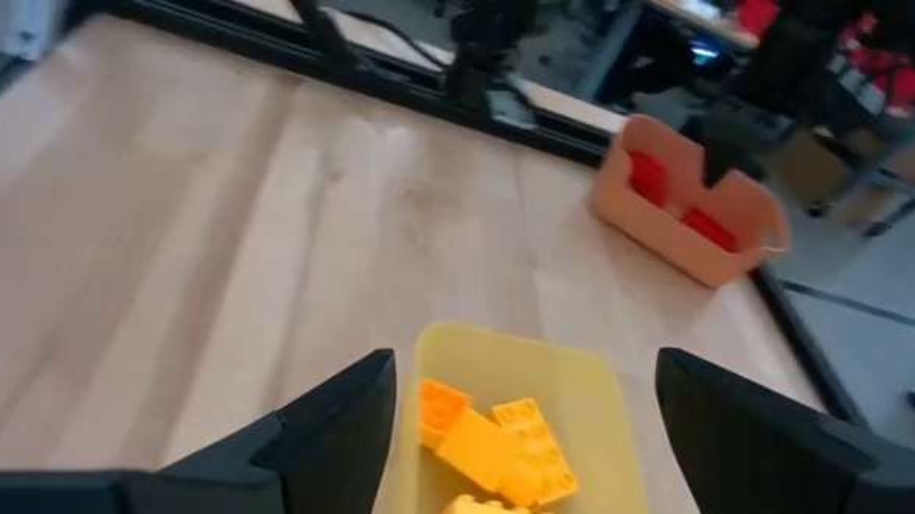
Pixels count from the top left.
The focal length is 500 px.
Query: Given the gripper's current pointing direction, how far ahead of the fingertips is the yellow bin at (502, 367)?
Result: 17.2 centimetres
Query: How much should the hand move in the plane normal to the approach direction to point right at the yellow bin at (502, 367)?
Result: right: 0.5 centimetres, down: 9.9 centimetres
